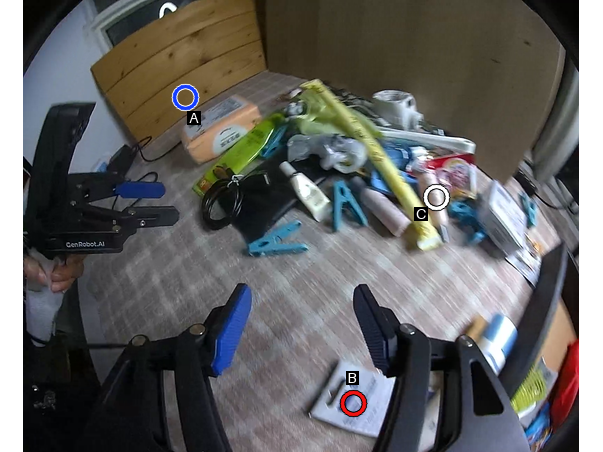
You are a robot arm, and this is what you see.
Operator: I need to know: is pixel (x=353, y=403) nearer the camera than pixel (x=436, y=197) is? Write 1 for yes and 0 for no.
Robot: 1
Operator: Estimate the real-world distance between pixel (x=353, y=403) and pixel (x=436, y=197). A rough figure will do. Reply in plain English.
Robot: Straight-line distance, pixel (x=353, y=403) to pixel (x=436, y=197): 20 cm.
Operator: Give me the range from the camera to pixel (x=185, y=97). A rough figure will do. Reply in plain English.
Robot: The camera depth at pixel (x=185, y=97) is 36 cm.
